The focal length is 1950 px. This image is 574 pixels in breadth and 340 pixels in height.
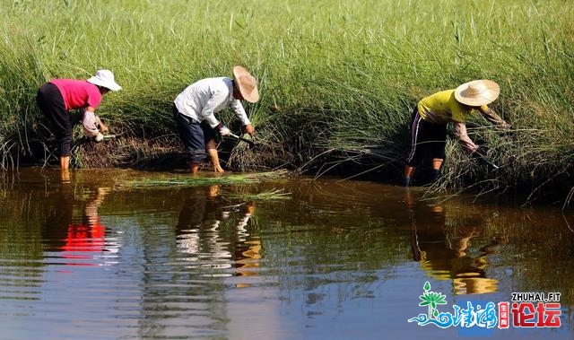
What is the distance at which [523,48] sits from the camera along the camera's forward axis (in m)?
18.9

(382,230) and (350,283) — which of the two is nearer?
(350,283)

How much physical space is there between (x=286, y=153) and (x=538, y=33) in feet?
9.84

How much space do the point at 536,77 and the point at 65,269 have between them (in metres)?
6.44

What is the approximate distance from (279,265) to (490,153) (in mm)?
4759

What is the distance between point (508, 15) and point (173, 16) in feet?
16.4

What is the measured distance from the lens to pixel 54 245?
550 inches

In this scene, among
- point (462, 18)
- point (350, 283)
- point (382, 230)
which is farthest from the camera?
point (462, 18)

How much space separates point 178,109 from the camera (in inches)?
758

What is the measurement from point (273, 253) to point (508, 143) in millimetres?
3863

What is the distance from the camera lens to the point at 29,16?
82.8 feet

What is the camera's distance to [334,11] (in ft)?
88.4

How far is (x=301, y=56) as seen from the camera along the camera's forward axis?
20.4 m

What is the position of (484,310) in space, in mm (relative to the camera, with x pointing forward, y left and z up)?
(10672, -1085, -772)

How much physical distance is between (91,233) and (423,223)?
259 cm

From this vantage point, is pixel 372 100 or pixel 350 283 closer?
pixel 350 283

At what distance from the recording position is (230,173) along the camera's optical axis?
19.6 m

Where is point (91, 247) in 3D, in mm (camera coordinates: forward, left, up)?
(13766, 1380, -546)

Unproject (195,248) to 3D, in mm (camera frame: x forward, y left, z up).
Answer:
(13617, 637, -552)

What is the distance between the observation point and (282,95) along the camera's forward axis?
19969mm

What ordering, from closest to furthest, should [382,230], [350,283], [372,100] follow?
[350,283], [382,230], [372,100]

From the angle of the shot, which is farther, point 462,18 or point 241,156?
point 462,18

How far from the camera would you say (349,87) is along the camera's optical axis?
18.9m
